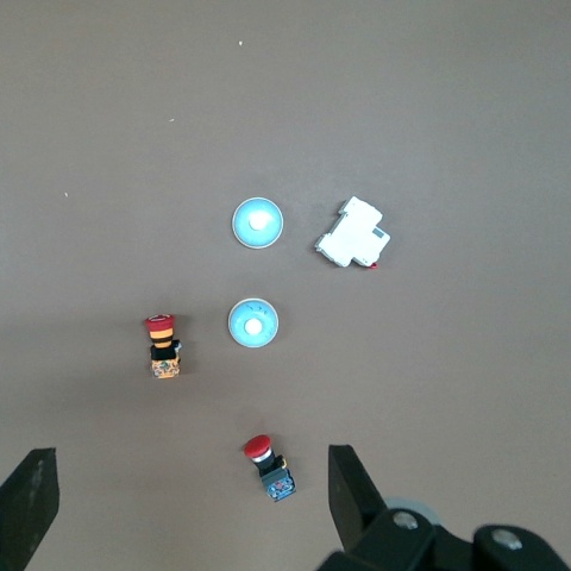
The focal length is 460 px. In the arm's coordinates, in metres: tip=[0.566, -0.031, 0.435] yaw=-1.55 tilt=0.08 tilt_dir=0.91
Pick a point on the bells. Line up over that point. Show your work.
Bells: pixel (252, 322)
Where the gripper would land: (233, 313)
Error right in the image ≈ 0.024 m
Error up in the image ≈ -0.010 m
Image right, in the arm's axes = (cos(yaw), sin(yaw)) = (cos(-1.55), sin(-1.55)) = (0.021, -1.000)
Image up, in the arm's axes = (-sin(yaw), cos(yaw)) = (1.000, 0.021)
Move = error right · image right + error up · image up = 0.024 · (0.021, -1.000) + (-0.010) · (1.000, 0.021) = (-0.009, -0.024) m
Target = tip + move = (0.566, -0.031) + (-0.009, -0.024) = (0.557, -0.055) m
Length of the move = √((-0.009)² + (-0.024)²) = 0.026 m
Lined up before moving (within 0.02 m)? 0.026 ≥ 0.02, so no
